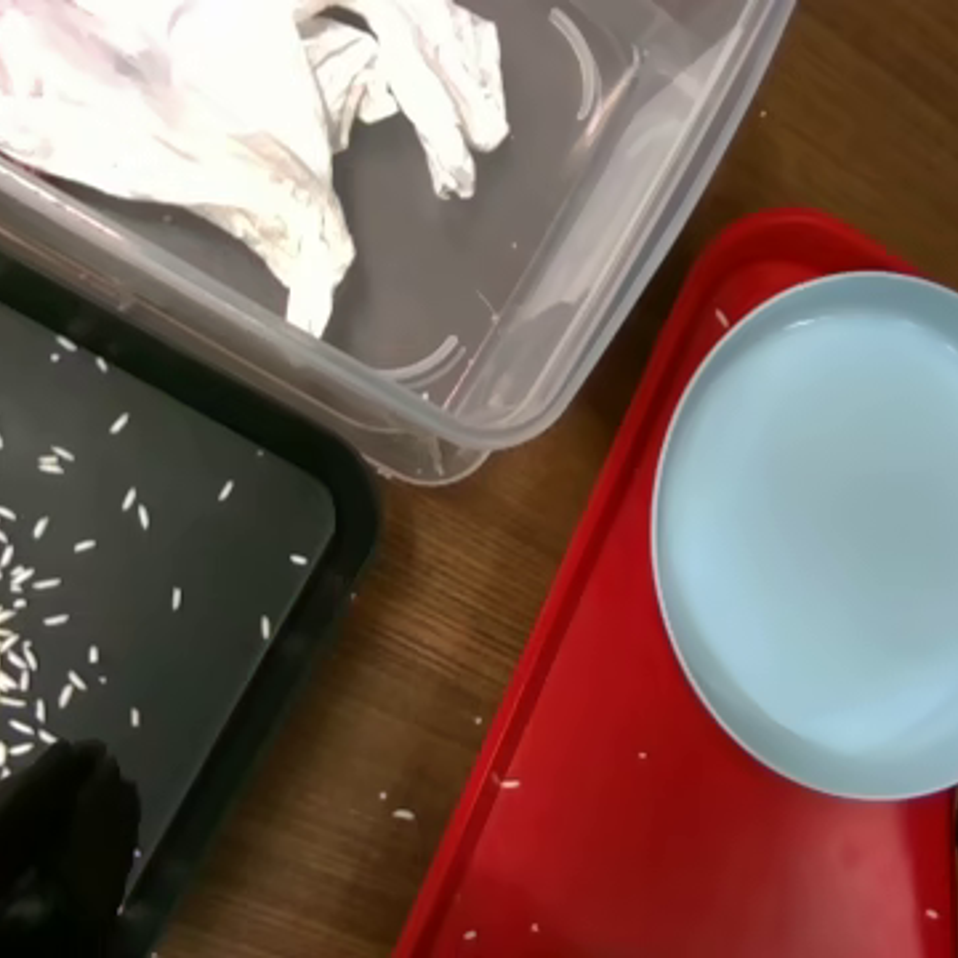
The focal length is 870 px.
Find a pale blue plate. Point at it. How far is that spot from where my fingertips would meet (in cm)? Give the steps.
Where the fingertips would meet: at (537, 787), depth ~ 9.5 cm
Pale blue plate: at (874, 504), depth ~ 32.2 cm
Ahead = object depth - fingertip depth = 32.2 - 9.5 = 22.7 cm
Right of the fingertips ~ 12.3 cm
Down from the fingertips ~ -2.5 cm
Distance = sqrt(ahead**2 + right**2 + down**2) = sqrt(22.7**2 + 12.3**2 + (-2.5)**2) = 25.9 cm
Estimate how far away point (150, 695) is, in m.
0.251
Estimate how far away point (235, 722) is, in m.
0.257
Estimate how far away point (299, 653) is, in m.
0.260
